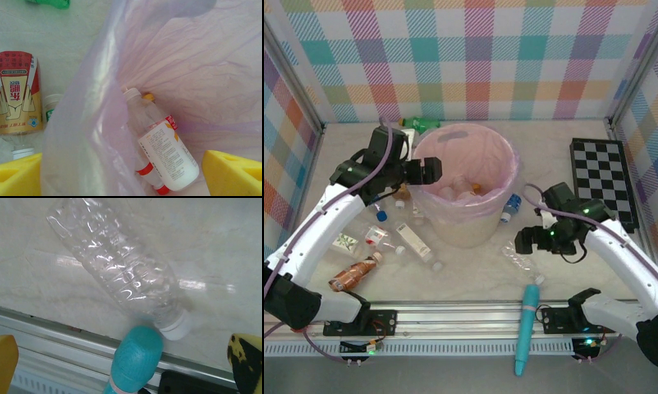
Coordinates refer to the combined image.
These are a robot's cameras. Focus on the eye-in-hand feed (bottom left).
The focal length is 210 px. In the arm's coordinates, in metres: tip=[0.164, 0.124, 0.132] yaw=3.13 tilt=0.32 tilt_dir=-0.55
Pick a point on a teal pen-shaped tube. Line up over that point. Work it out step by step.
Teal pen-shaped tube: pixel (137, 357)
Where the gripper would land: (155, 266)
Error right in the picture ≈ -0.009 m
Error up in the picture ≈ -0.080 m
Picture right, in the arm's axes = (cos(yaw), sin(yaw)) = (cos(3.13), sin(3.13)) = (-1.000, 0.012)
Picture up, in the arm's axes = (-sin(yaw), cos(yaw)) = (-0.012, -1.000)
Move = error right × picture right + error up × picture up = -0.009 × (-1.000, 0.012) + (-0.080) × (-0.012, -1.000) = (0.010, 0.080) m
New position = tip + move = (0.164, 0.124) + (0.010, 0.080) = (0.174, 0.204) m
Length of the move = √(0.010² + 0.080²) = 0.081 m
Lined up before the move (within 0.02 m)? 0.081 ≥ 0.02, so no
